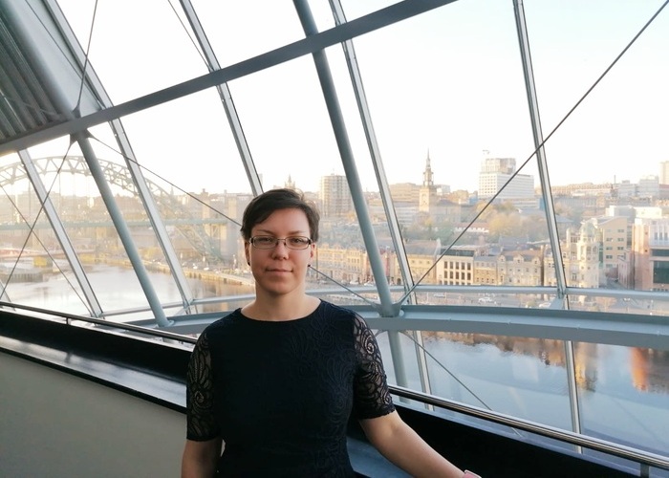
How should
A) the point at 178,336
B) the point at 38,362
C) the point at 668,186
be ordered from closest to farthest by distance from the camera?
the point at 178,336 → the point at 38,362 → the point at 668,186

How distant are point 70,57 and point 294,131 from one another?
339cm

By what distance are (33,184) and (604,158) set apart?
9.07 metres

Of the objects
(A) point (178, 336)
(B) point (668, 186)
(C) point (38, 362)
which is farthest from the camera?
(B) point (668, 186)

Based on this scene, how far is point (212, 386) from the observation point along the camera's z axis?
4.36 feet

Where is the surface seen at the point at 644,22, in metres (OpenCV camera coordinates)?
(2.83, -1.98, 4.82)

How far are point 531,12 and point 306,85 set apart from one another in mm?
2579

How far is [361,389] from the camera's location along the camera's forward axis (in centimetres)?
131

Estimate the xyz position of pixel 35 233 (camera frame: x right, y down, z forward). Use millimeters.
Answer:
(-5545, -98, 9797)

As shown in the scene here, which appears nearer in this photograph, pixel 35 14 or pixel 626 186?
pixel 626 186

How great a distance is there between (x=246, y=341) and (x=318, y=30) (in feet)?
13.1

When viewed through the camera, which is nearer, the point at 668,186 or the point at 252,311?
the point at 252,311

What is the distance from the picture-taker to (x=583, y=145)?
5363 millimetres

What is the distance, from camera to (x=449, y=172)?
19.6 feet

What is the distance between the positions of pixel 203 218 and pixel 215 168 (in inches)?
33.6

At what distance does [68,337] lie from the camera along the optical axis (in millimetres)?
3166

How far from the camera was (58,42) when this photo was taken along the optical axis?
706cm

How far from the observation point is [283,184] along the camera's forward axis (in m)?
6.95

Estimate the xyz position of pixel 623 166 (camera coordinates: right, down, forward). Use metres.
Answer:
(2.89, -0.72, 5.27)

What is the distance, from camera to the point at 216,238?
7.98m

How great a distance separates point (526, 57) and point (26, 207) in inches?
350

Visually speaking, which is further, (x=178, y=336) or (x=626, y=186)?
(x=626, y=186)

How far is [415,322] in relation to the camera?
22.0ft
